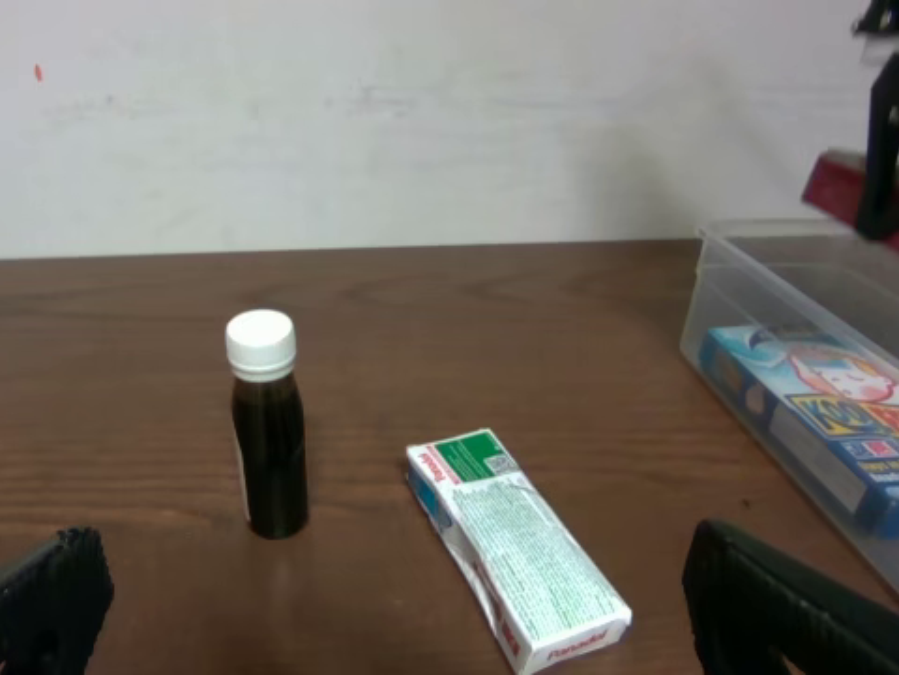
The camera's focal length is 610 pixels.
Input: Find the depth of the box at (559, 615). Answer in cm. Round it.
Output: 24 centimeters
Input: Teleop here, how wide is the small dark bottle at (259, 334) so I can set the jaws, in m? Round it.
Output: 0.03 meters
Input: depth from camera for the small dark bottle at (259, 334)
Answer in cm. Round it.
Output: 26 centimeters
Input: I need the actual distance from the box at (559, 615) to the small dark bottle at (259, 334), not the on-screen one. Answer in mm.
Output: 166 millimeters
